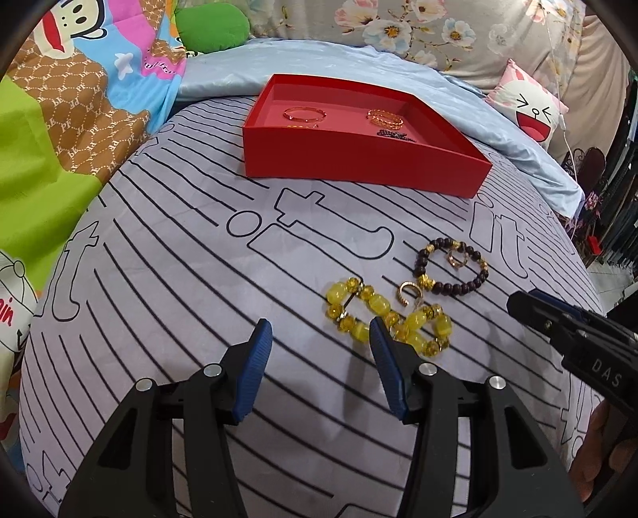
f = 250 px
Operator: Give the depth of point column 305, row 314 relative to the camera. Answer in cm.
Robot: Point column 305, row 314 sits about 13.6cm away.
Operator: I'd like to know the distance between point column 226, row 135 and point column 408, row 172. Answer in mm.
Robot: Approximately 207mm.
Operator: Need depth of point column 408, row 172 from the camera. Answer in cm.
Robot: Approximately 20.3cm.
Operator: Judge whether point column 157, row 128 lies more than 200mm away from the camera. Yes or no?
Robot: Yes
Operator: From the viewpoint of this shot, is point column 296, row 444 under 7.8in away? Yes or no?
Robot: Yes
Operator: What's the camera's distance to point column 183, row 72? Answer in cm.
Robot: Point column 183, row 72 sits about 32.3cm away.
